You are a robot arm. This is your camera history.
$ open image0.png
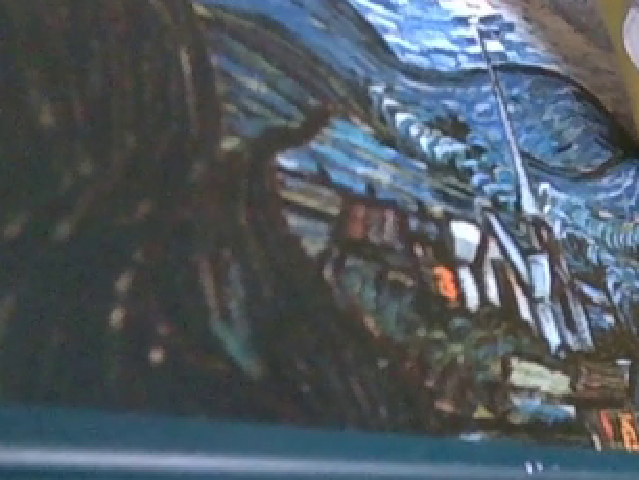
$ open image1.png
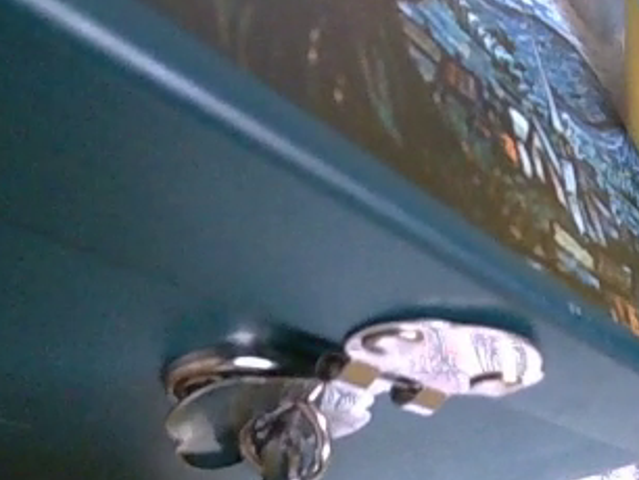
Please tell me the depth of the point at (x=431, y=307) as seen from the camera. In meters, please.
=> about 0.063 m
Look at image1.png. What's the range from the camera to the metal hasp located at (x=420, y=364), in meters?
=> about 0.068 m
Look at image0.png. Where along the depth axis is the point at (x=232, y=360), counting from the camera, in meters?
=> about 0.042 m
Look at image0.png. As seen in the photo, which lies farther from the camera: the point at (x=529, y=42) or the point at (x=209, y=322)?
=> the point at (x=529, y=42)
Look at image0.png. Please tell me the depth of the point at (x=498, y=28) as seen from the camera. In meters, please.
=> about 0.080 m
